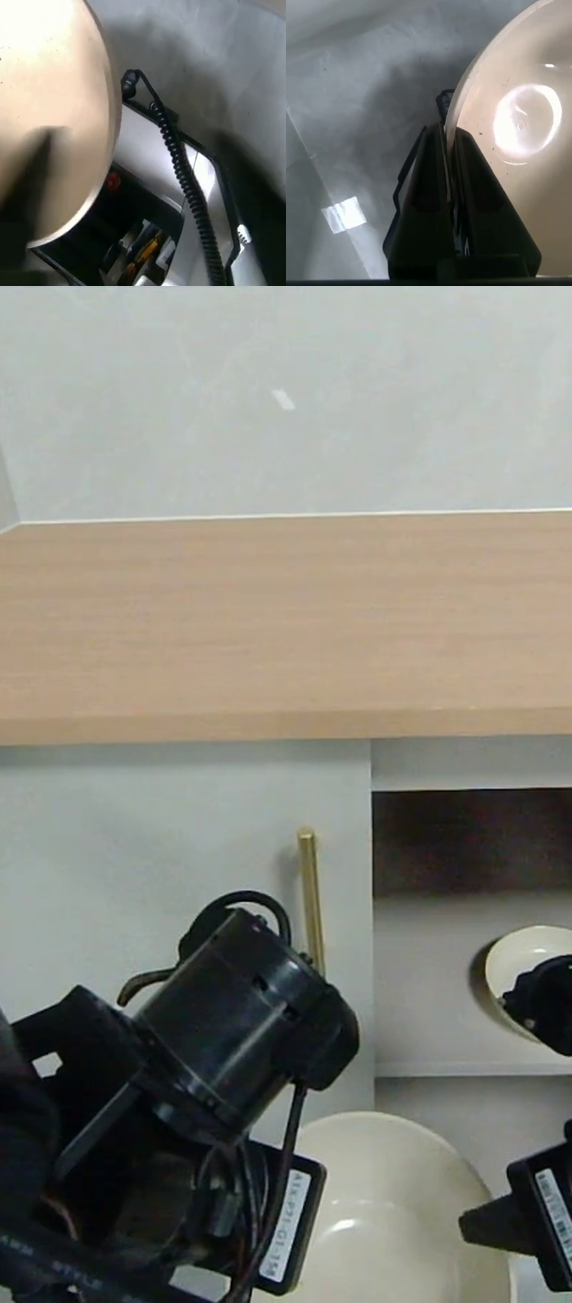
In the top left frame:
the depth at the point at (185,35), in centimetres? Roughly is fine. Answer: Its depth is about 62cm.
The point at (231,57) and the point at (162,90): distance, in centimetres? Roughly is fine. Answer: Straight line: 16cm.
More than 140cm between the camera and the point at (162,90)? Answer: nope
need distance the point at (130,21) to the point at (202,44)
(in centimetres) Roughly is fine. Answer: Close to 17cm.
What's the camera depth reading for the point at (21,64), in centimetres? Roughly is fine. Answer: 14cm, roughly.
